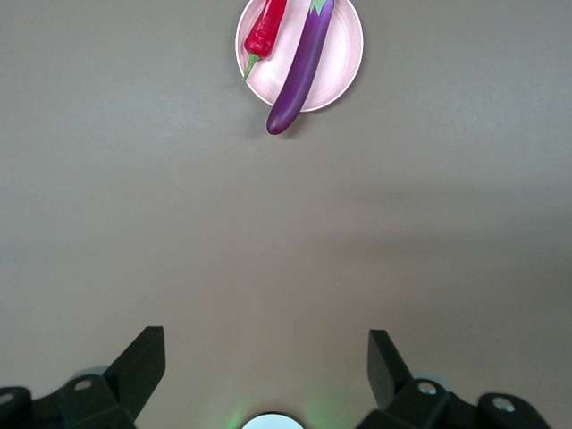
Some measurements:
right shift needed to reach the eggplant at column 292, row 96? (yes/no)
Yes

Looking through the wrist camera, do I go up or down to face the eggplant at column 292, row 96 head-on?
Up

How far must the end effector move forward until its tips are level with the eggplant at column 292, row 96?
About 37.1 centimeters

